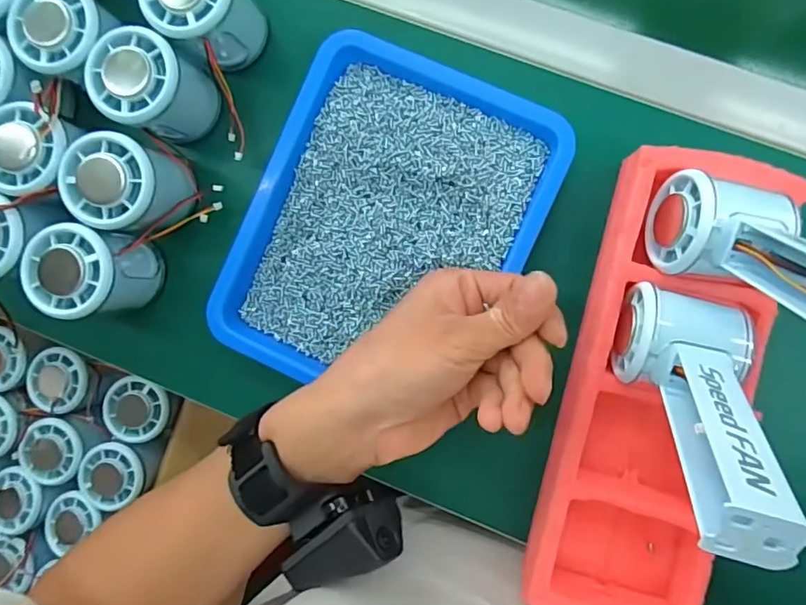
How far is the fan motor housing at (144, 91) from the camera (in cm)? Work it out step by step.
Edges: (94, 44), (205, 135)
True size: about 9.1 cm
Apparent size = sqrt((205 - 94)^2 + (135 - 44)^2) = 144 px
Focal length: about 510 px
Depth = focal length * true size / apparent size = 510 * 9.1 / 144 = 32.2 cm
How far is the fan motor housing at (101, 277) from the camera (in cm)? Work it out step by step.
Edges: (19, 270), (164, 270)
True size: about 9.4 cm
Apparent size = 164 - 19 = 145 px
Depth = focal length * true size / apparent size = 510 * 9.4 / 145 = 33.1 cm
